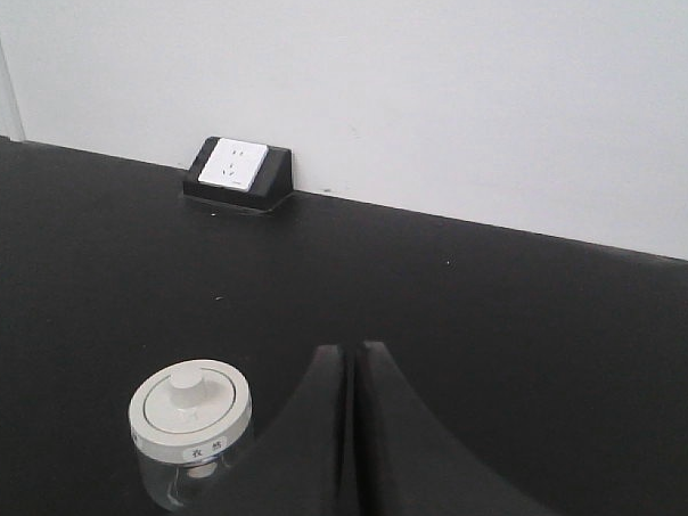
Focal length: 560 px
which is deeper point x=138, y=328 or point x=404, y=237 point x=404, y=237
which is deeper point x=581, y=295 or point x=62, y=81 point x=62, y=81
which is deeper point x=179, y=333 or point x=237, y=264 point x=237, y=264
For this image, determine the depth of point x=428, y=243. 75.0cm
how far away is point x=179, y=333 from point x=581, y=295 44.7cm
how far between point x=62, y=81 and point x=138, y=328 60.4cm
